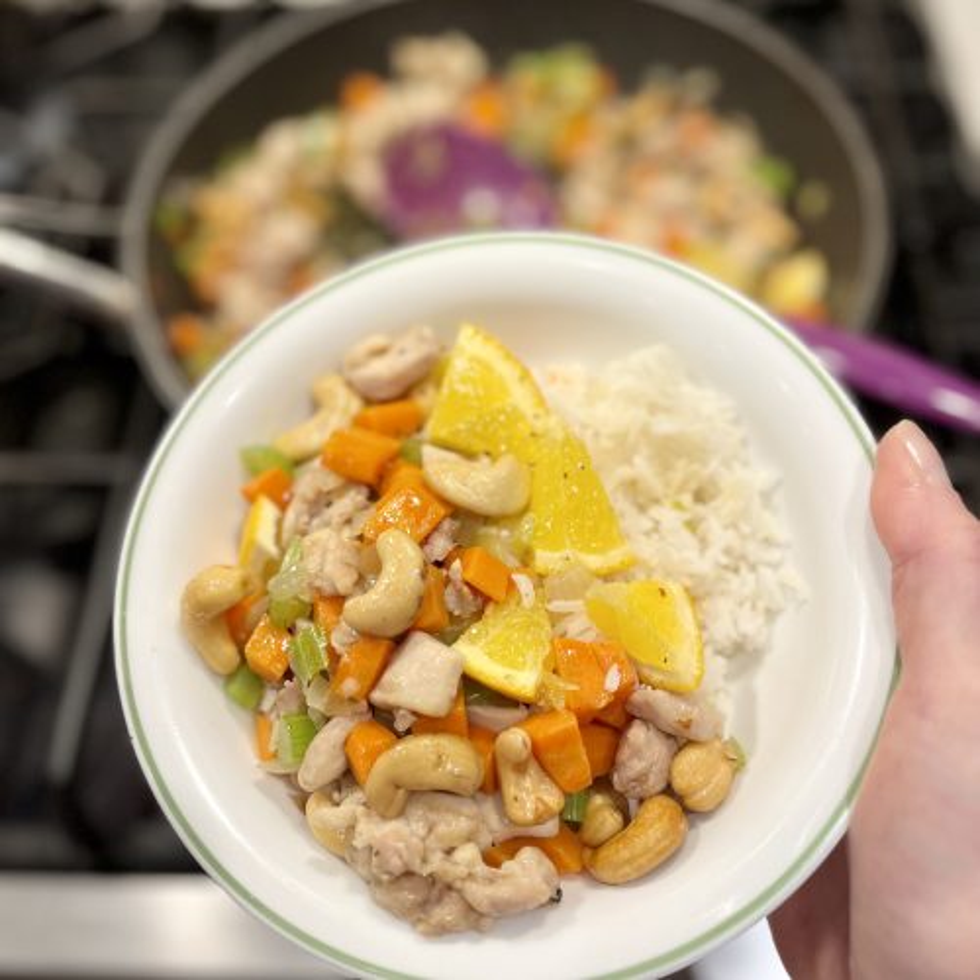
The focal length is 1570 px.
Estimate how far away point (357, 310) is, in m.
0.396
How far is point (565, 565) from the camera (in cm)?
35.8
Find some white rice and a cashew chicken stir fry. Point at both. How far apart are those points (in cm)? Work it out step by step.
White rice: pixel (683, 492), depth ≈ 38.4 cm
Cashew chicken stir fry: pixel (459, 643), depth ≈ 35.1 cm
Offset in the image plane ≈ 6.4 cm
Depth offset = 38.4 - 35.1 = 3.3 cm
Distance = √(offset in the image plane² + depth offset²) = √(6.4² + 3.3²) = 7.2 cm
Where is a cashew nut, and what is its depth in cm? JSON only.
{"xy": [422, 771], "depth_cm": 33.3}
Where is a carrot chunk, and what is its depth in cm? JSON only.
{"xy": [406, 510], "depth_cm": 35.8}
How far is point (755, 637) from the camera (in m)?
0.371
